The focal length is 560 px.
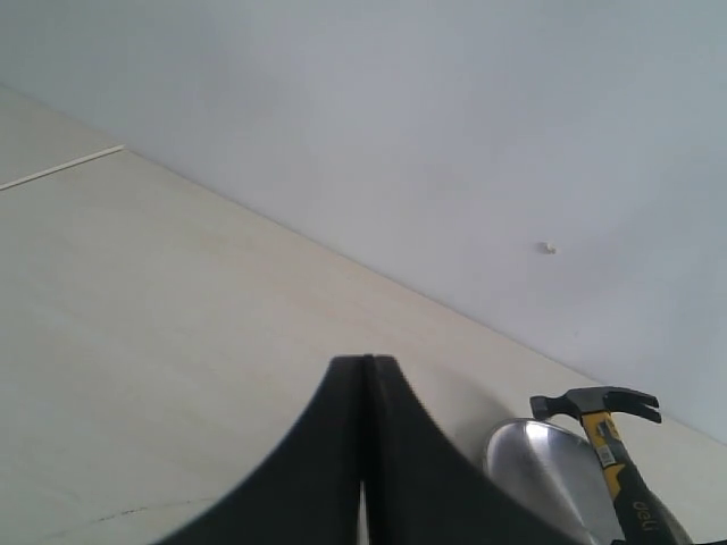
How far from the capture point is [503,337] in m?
0.697

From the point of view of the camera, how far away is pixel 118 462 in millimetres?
334

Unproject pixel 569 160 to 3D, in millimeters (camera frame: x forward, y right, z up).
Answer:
(579, 214, 89)

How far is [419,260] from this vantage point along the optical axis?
26.52 inches

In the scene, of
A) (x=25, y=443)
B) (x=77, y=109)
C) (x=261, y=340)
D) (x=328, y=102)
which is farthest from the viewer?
(x=77, y=109)

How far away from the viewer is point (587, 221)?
60.3 centimetres

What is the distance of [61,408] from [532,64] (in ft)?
1.600

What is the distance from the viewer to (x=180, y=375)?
0.415 metres

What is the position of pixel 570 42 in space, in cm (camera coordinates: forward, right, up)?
(52.9, 19.6, 19.2)

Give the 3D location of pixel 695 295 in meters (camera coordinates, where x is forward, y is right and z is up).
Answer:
(0.612, 0.362, -0.053)

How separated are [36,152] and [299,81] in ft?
0.950

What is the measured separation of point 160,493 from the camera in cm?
32.9

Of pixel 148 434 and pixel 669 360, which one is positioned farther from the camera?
pixel 669 360

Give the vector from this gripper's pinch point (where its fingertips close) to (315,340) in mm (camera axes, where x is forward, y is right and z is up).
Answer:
(405, -45, -55)

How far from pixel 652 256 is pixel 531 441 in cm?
24.8

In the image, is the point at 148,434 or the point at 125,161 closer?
the point at 148,434

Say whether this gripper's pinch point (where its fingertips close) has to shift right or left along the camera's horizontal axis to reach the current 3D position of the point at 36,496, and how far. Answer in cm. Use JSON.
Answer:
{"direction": "left", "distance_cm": 17.2}

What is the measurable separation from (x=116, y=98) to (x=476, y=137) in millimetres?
426

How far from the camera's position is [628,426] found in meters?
0.640

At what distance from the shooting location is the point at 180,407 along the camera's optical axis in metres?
0.389

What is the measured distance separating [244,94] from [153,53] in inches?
4.43

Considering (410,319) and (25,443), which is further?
(410,319)

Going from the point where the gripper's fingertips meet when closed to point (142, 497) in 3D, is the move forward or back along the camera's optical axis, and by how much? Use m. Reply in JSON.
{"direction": "forward", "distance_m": 0.202}

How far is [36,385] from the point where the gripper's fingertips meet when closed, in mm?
317

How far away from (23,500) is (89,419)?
0.063 metres

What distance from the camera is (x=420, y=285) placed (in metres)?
0.689

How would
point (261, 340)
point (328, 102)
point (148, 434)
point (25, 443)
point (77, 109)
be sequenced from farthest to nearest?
point (77, 109), point (328, 102), point (261, 340), point (148, 434), point (25, 443)
